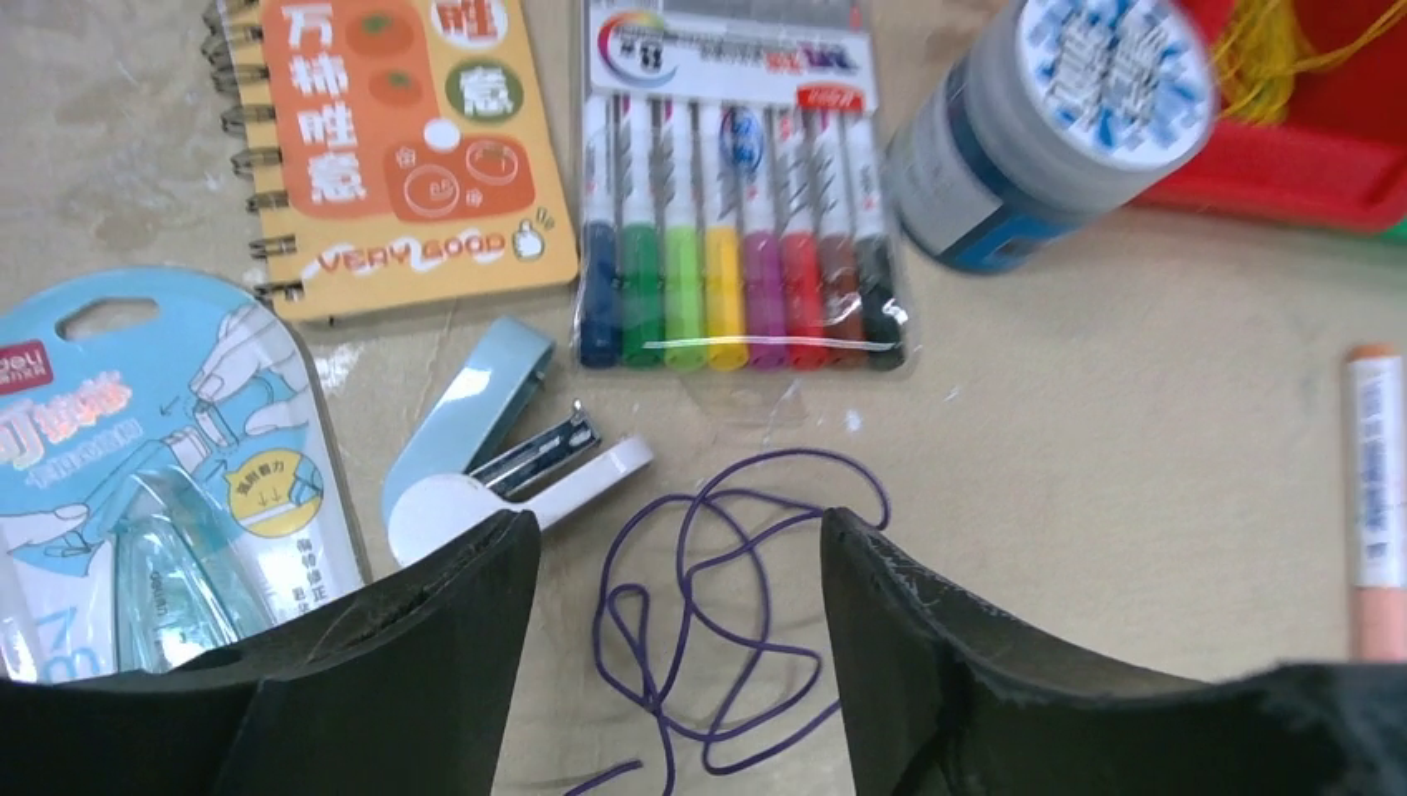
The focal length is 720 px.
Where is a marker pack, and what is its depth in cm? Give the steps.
Pixel: (740, 264)
Endpoints: (581, 186), (881, 186)
Apparent size = 881 - 581 = 300 px
True size ≈ 9.5 cm
Depth = focal length × true size / apparent size = 720 × 9.5 / 300 = 22.8 cm
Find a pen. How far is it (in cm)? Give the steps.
Pixel: (686, 352)
Endpoints: (681, 103), (685, 370)
Apparent size = √((685 - 681)² + (370 - 103)²) = 267 px
True size ≈ 8.3 cm
Depth = focal length × true size / apparent size = 720 × 8.3 / 267 = 22.4 cm
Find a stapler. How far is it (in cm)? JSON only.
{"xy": [452, 485], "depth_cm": 16.8}
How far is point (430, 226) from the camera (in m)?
0.19
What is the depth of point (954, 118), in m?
0.20
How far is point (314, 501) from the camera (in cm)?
18.2
